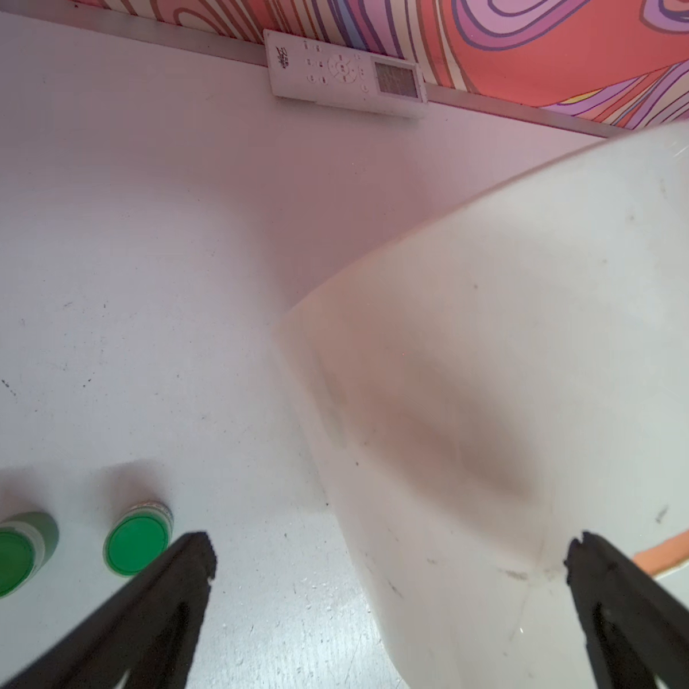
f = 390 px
(1) Roughly how long would you say the white remote is? Use a full sentence.
Solution: Tip to tip, the white remote measures about 15.4 cm.
(2) Any idea how wide the white remote is? Use a full sentence.
Solution: The white remote measures 5.7 cm across.
